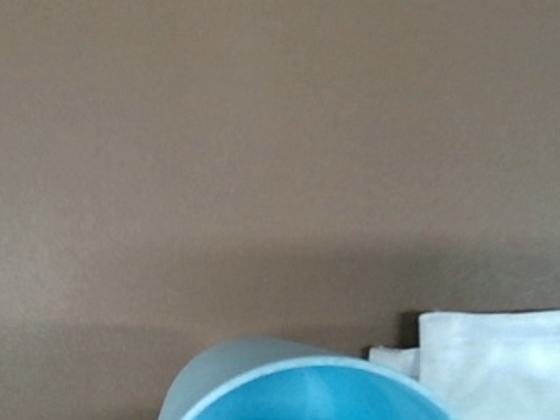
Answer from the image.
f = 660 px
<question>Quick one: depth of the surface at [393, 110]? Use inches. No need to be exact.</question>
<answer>11 inches.</answer>
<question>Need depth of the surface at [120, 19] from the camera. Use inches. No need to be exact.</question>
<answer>10 inches.</answer>
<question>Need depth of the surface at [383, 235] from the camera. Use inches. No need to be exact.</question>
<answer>10 inches.</answer>
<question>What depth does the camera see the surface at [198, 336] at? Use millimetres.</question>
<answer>250 millimetres.</answer>
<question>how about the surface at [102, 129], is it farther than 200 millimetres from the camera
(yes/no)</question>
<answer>Yes.</answer>
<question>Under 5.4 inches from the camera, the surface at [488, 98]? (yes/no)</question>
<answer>No.</answer>
